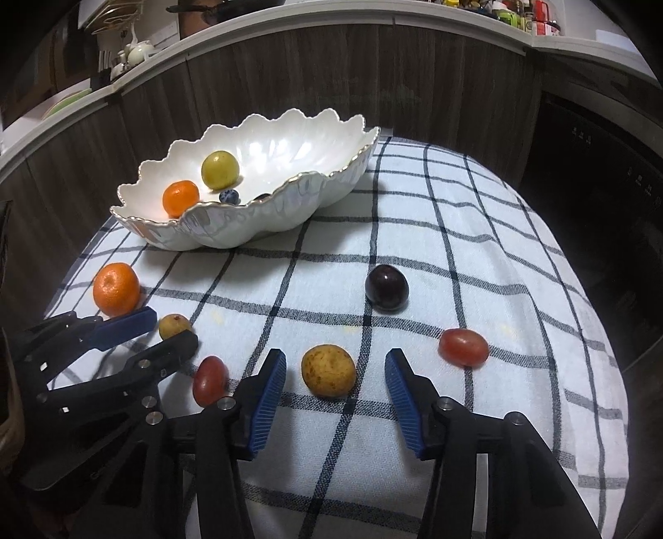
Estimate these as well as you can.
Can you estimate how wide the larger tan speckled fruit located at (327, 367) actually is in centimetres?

2.5

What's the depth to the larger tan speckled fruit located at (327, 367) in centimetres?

11.1

